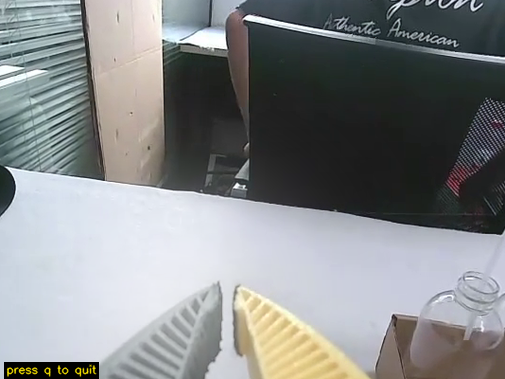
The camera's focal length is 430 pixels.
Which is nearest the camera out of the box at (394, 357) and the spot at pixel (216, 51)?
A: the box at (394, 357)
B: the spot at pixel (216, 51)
A
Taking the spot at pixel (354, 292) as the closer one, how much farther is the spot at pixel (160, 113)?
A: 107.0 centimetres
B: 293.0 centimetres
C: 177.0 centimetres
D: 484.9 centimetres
A
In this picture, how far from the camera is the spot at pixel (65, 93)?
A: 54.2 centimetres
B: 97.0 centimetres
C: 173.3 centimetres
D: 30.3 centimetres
B
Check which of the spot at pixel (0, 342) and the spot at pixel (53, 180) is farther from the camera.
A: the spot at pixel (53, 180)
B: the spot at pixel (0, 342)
A
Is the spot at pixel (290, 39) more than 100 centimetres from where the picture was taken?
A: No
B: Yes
A
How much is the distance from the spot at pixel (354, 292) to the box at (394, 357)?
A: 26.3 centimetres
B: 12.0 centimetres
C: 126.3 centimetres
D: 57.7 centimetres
B
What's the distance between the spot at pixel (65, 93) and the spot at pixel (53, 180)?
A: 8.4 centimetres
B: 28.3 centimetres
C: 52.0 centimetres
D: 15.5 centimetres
C
